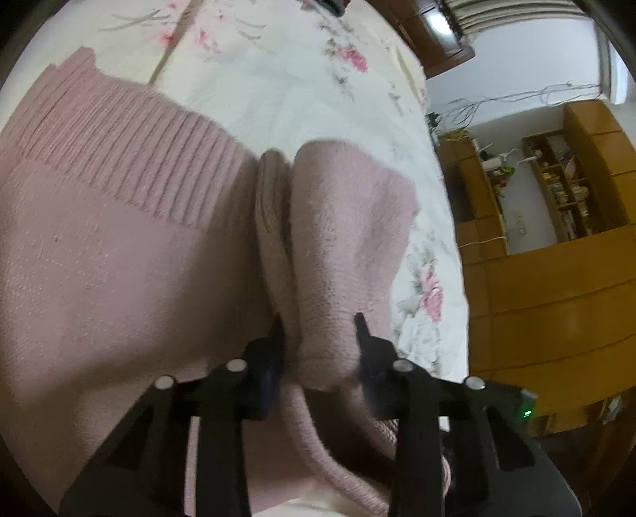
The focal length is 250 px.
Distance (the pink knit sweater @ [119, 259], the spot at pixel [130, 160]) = 6 centimeters.
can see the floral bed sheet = True.
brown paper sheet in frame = False.
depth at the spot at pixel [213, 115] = 16 centimeters.
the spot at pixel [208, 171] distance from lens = 14 centimeters.
